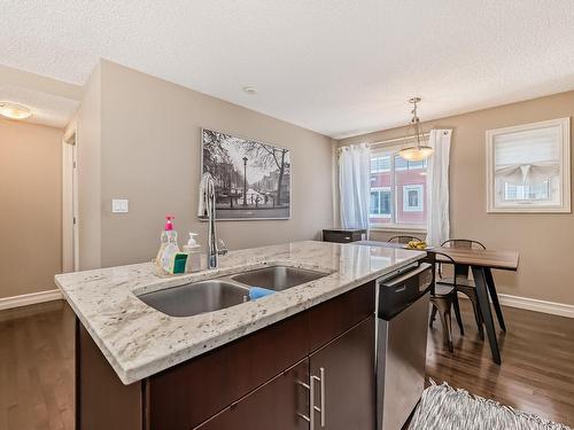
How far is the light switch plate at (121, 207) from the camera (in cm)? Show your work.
Opposite edges: (111, 206), (128, 206)
Actual size ≈ 15.1 cm
Size in the image = 128 − 111 = 17 px
Focal length ≈ 280 px
Distance from the camera = focal length × actual size ÷ size in the image = 280 × 15.1 ÷ 17 = 248.7 cm
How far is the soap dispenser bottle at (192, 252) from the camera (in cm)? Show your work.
Opposite edges: (190, 232), (195, 272)
Actual size ≈ 17.3 cm
Size in the image = √((195 − 190)² + (272 − 232)²) = 40 px
Distance from the camera = focal length × actual size ÷ size in the image = 280 × 17.3 ÷ 40 = 121.1 cm
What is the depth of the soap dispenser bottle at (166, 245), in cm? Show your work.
Opposite edges: (173, 217), (160, 274)
Actual size ≈ 24.4 cm
Size in the image = √((173 − 160)² + (274 − 217)²) = 58 px
Distance from the camera = focal length × actual size ÷ size in the image = 280 × 24.4 ÷ 58 = 117.8 cm
